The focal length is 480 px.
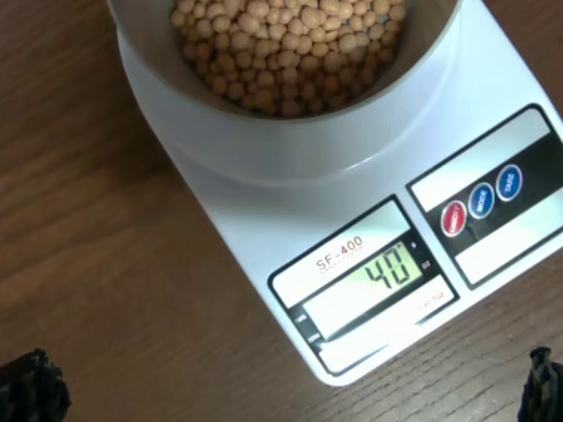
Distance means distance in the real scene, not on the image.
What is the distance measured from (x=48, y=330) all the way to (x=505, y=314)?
222mm

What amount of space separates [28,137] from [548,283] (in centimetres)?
26.3

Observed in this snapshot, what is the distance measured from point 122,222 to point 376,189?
0.124 meters

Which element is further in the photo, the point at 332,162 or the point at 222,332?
the point at 222,332

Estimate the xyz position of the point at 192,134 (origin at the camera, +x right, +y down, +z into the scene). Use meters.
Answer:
(-0.032, -0.028, 0.177)

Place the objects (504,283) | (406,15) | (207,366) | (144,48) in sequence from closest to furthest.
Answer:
(144,48)
(406,15)
(504,283)
(207,366)

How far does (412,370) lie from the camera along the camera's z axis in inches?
8.89

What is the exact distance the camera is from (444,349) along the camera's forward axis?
0.738 ft

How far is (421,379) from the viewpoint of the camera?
0.739 ft

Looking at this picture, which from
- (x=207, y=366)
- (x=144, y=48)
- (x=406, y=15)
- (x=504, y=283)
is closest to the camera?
(x=144, y=48)

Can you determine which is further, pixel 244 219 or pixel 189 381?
pixel 189 381

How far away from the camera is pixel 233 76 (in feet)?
0.611

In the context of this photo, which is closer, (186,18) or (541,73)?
(186,18)

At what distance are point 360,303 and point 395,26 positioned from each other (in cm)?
11.6

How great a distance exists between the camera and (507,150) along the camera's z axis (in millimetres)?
206

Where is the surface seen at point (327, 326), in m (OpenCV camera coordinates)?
(0.020, 0.051, 0.212)

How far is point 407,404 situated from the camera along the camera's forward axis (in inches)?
8.87

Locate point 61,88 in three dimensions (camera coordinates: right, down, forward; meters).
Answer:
(-0.110, -0.061, 0.245)

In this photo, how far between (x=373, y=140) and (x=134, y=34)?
0.307 ft

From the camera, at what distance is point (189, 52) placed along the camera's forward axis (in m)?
0.188

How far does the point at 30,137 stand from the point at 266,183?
13.9 centimetres

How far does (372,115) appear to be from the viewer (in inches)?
7.22

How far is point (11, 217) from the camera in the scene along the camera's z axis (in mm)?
244
